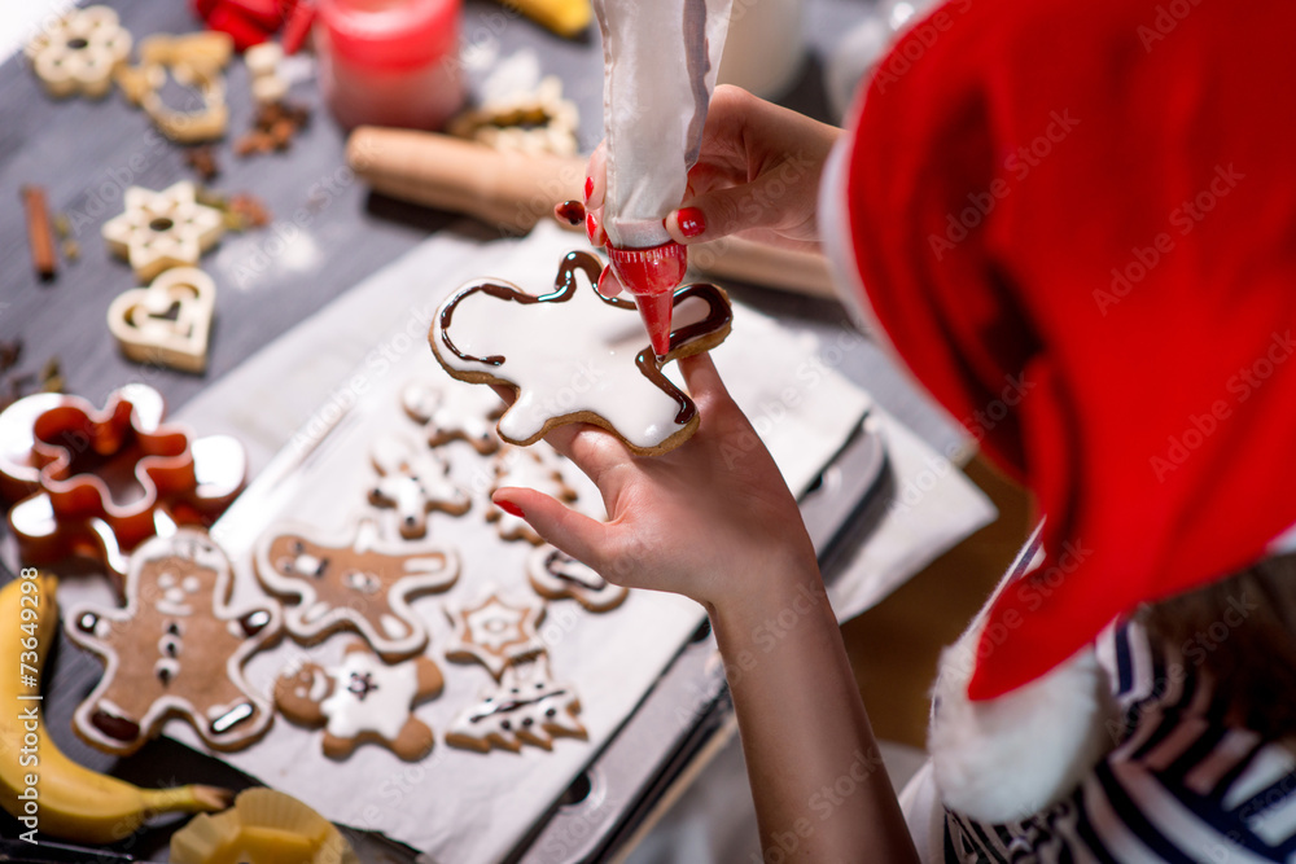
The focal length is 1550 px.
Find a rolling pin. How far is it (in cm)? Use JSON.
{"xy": [537, 196], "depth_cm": 100.6}
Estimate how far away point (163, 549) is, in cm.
86.2
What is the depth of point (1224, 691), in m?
0.61
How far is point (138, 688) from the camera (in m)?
0.83
